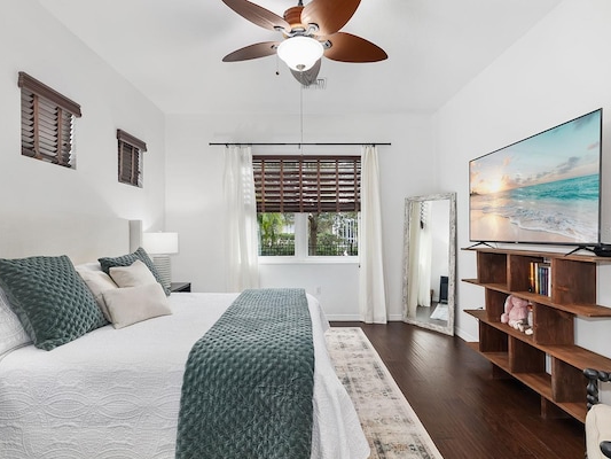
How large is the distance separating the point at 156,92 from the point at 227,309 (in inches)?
111

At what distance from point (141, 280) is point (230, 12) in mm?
1924

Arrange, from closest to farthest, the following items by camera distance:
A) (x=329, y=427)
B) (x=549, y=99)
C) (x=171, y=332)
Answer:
(x=329, y=427) < (x=171, y=332) < (x=549, y=99)

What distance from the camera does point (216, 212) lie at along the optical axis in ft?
16.7

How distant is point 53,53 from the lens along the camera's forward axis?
2754mm

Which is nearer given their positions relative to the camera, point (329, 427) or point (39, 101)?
point (329, 427)

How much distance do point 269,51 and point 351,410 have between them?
2168 millimetres

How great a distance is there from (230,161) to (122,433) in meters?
3.84

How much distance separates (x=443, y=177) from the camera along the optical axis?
496 cm

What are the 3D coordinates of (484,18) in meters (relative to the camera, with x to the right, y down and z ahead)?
(1.27, -1.50, 2.94)

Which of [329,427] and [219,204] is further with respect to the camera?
[219,204]

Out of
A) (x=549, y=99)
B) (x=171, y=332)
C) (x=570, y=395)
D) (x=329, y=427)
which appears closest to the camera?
(x=329, y=427)

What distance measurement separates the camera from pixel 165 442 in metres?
1.58

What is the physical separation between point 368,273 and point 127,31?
365 cm

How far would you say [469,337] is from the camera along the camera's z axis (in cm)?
434

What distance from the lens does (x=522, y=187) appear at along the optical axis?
9.79 feet

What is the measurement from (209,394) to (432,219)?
12.8 feet

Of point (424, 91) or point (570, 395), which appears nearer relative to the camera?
point (570, 395)

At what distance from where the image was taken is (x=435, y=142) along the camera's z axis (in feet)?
17.2

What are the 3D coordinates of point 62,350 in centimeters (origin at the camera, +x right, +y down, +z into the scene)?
(-109, 54, 173)

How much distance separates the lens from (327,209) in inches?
206

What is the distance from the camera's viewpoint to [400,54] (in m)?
3.49

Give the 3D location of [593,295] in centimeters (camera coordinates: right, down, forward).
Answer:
(168, 39, 246)
